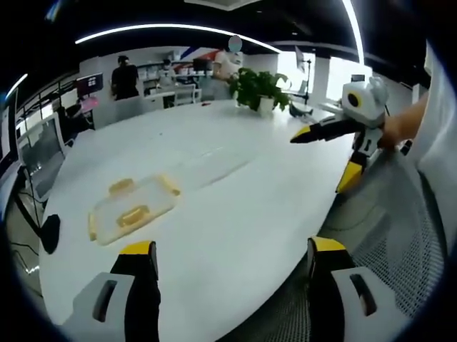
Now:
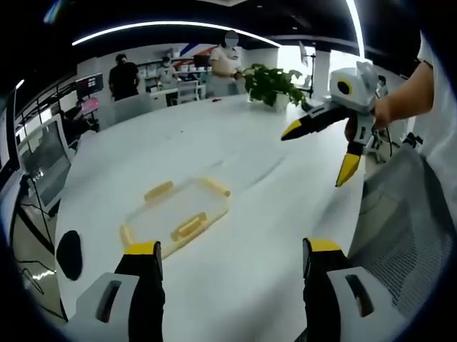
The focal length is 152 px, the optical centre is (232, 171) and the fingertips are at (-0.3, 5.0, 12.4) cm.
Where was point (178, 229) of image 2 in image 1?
[122, 217]
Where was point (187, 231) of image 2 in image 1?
[130, 220]
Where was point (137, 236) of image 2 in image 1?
[99, 222]
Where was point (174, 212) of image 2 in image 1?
[130, 205]
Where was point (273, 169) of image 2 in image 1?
[234, 171]
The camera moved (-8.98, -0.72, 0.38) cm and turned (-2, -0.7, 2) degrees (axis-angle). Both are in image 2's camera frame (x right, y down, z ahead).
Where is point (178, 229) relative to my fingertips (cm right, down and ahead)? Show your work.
Match in image 1: (122, 217)
Lens distortion: too large to triangulate
Estimated depth ≈ 17.7 cm
Right of the camera ≈ -7.0 cm
Down from the camera ≈ 7.5 cm
Offset = (right, down, depth) − fingertips = (-7.0, 7.5, 17.7) − (-0.3, 5.0, 12.4) = (-6.7, 2.5, 5.3) cm
Would the fingertips close on that exact spot? no
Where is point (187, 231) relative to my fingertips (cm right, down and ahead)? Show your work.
Match in image 1: (130, 220)
Lens distortion: too large to triangulate
Estimated depth ≈ 18.6 cm
Right of the camera ≈ -6.0 cm
Down from the camera ≈ 8.1 cm
Offset = (right, down, depth) − fingertips = (-6.0, 8.1, 18.6) − (-0.3, 5.0, 12.4) = (-5.7, 3.1, 6.2) cm
Would the fingertips close on that exact spot? no
